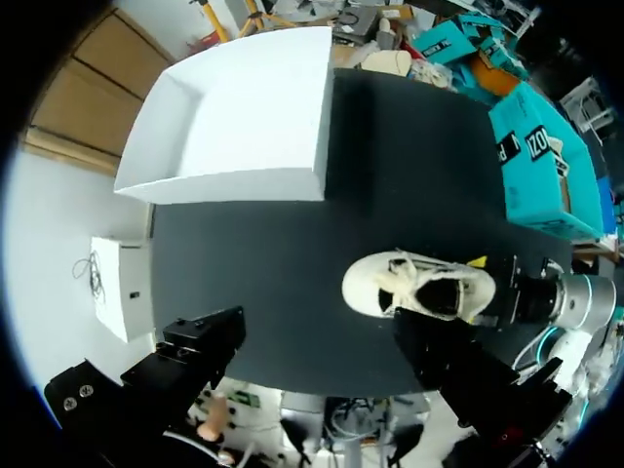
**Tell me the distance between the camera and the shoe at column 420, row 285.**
~0.235 m.

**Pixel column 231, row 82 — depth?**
~0.340 m.

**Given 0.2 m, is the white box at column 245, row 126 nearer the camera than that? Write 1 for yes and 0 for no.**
0

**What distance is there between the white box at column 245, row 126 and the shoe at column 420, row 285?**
~0.416 m.

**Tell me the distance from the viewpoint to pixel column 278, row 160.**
~0.338 m.

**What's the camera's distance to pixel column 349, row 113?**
~0.332 m.

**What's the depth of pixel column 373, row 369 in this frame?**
~0.311 m.

